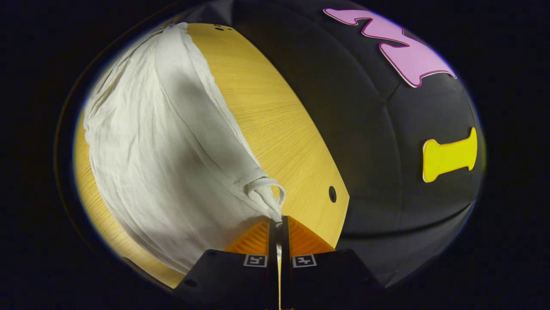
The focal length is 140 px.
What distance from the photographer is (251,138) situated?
0.22 meters

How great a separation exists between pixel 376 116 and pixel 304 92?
0.739 feet

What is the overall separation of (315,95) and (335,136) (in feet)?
0.51

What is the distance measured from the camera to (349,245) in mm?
356

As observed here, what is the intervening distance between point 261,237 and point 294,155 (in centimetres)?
20.5

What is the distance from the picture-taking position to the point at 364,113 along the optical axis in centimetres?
28.8

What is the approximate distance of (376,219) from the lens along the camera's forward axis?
354 millimetres

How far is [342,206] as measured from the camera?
0.40 meters

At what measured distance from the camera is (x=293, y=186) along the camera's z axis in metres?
0.24

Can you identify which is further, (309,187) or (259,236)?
(309,187)

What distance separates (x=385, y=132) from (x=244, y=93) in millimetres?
358

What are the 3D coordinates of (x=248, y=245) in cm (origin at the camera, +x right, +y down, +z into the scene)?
(-2.1, 7.5, 8.5)

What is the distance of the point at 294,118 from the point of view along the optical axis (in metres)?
0.33

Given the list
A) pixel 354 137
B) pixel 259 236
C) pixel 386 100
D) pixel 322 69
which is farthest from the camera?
pixel 354 137

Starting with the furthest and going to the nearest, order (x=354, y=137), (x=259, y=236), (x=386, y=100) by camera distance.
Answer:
(x=354, y=137), (x=386, y=100), (x=259, y=236)

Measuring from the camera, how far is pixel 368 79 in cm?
21.9

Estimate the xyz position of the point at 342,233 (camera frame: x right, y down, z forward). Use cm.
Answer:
(25.5, 32.5, 40.9)

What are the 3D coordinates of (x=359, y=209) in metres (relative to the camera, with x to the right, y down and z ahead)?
(0.320, 0.222, 0.424)

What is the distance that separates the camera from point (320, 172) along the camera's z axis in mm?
338

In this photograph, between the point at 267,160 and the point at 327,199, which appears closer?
the point at 267,160

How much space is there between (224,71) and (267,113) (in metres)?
0.15

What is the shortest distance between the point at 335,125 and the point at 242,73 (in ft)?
0.99
